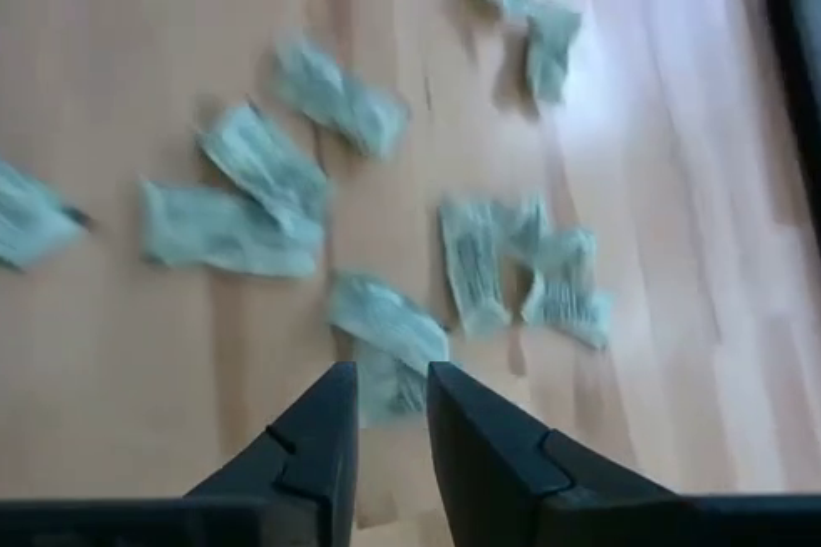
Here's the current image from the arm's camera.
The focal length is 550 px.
Report the longest visible dimension of the loose sachets.

5.0 centimeters

